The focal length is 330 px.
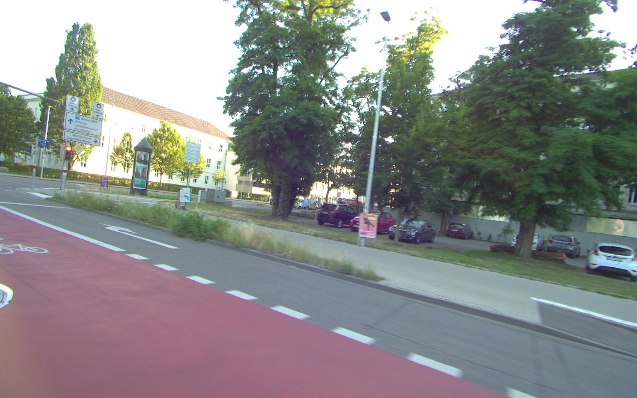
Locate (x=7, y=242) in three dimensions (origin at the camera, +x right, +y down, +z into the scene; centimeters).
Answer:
(-615, 66, 644)

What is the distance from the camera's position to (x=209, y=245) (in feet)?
32.9

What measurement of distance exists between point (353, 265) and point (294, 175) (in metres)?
15.4

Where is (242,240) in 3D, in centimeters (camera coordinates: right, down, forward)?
(-233, 95, 984)

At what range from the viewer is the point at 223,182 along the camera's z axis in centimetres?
6906

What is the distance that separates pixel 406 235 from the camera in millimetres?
18778

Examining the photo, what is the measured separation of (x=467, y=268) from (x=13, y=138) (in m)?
56.3

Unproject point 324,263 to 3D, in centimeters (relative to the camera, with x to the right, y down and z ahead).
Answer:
(13, 137, 845)

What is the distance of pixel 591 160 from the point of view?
47.8 ft

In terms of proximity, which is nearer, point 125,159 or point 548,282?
point 548,282

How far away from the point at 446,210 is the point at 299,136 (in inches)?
730

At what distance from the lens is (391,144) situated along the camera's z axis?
1568cm

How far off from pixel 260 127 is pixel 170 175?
46.1 metres

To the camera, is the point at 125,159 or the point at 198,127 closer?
the point at 125,159

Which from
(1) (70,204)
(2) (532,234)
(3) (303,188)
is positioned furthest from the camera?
(3) (303,188)

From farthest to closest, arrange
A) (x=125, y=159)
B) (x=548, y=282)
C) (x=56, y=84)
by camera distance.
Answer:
(x=125, y=159), (x=56, y=84), (x=548, y=282)

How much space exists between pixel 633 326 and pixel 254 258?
8467mm

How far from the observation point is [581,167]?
46.2 feet

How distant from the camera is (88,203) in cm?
1544

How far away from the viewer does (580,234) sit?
90.6ft

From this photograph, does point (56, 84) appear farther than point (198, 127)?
No

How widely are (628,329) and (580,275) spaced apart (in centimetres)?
870

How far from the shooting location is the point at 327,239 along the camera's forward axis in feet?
44.8
